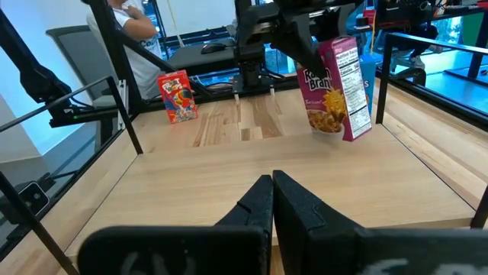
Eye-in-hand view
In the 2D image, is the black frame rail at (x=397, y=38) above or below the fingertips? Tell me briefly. In the 2D image, the black frame rail at (x=397, y=38) is above the fingertips.
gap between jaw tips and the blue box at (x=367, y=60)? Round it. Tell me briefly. That's about 0.41 meters.
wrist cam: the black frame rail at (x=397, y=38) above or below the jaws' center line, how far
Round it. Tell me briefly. Approximately 0.07 meters up.
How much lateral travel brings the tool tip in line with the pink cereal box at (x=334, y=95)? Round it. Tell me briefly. Probably 0.10 meters right.
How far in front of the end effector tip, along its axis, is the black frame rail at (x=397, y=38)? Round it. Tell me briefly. 0.25 meters or so.
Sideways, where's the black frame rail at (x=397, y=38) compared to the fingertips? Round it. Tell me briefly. Roughly 0.18 meters right.
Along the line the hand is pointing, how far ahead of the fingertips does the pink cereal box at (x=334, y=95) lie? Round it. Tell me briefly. 0.21 meters ahead.
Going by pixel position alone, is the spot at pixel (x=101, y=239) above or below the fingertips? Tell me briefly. In the shot, the spot at pixel (x=101, y=239) is below the fingertips.
